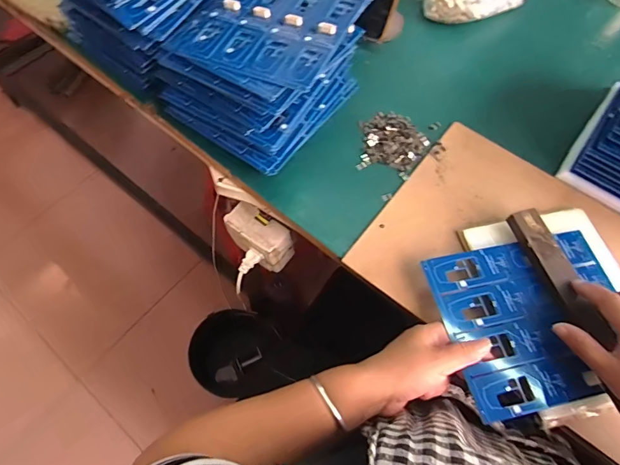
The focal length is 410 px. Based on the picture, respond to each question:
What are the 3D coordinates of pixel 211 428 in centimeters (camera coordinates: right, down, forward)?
(-8.0, 15.9, 33.0)

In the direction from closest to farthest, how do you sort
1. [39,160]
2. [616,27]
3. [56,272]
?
[616,27], [56,272], [39,160]

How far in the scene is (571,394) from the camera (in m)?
0.395

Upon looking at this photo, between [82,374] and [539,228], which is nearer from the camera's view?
[539,228]

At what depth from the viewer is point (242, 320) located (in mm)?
1047

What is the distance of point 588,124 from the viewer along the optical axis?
56.2 cm

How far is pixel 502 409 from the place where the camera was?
0.382m

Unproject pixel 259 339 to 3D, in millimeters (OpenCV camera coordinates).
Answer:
(-130, 270, 1031)

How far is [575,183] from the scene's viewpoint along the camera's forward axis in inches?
20.39

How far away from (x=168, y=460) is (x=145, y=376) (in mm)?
906

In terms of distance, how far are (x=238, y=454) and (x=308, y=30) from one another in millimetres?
423

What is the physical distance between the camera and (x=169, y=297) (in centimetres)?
113.6

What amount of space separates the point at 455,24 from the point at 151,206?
91.4cm

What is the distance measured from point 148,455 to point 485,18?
2.324 ft

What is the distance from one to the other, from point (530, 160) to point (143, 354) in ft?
3.320

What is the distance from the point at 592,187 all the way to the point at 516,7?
32.0 centimetres

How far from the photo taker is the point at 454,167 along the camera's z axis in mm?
527

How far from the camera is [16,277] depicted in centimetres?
117.2

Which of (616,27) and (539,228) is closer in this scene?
(539,228)

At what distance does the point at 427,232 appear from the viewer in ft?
1.603

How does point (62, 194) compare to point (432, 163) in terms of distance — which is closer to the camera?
point (432, 163)

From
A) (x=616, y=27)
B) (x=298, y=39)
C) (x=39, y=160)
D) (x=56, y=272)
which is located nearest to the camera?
(x=298, y=39)

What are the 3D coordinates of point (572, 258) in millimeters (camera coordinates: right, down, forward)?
(278, 28, 458)
